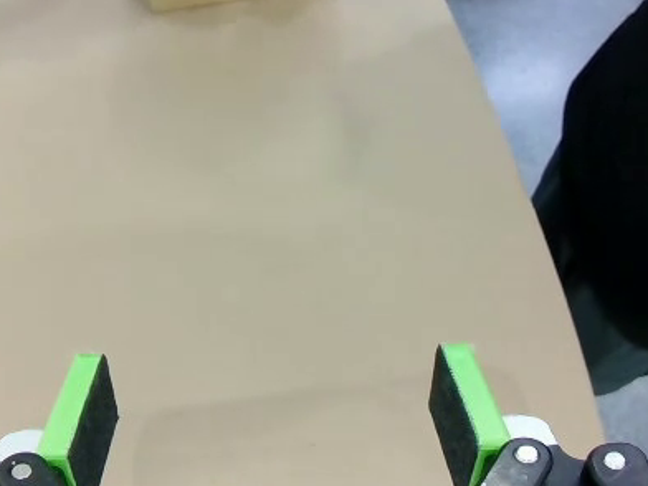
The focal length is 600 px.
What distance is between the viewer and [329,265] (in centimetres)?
55.9

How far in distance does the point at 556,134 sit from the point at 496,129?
130.3 centimetres

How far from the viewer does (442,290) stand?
55.1 centimetres

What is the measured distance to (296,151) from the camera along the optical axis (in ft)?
2.008

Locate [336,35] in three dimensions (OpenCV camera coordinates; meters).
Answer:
(0.018, -0.245, 0.689)

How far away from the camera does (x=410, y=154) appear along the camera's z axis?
61.6cm

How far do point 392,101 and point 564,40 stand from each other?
1.665 meters

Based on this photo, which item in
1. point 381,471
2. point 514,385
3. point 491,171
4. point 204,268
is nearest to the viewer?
point 381,471

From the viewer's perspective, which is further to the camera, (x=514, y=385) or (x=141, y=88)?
(x=141, y=88)

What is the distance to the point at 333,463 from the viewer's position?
1.572ft

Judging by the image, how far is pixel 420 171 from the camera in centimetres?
60.8

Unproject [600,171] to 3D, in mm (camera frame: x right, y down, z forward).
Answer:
(325, -78, 653)

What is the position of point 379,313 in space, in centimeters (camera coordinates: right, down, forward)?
(5.0, 6.3, 53.9)

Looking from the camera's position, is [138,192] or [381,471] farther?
[138,192]

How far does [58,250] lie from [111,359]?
5.05 inches

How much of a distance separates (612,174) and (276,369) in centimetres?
42.9

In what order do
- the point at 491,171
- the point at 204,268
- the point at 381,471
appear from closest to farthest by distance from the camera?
the point at 381,471, the point at 204,268, the point at 491,171

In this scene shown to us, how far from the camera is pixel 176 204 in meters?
0.581

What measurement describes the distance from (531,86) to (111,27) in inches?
60.90

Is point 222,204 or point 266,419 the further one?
point 222,204

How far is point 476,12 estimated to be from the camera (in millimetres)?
2018

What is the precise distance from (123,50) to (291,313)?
384 millimetres

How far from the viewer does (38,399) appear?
48.7 cm
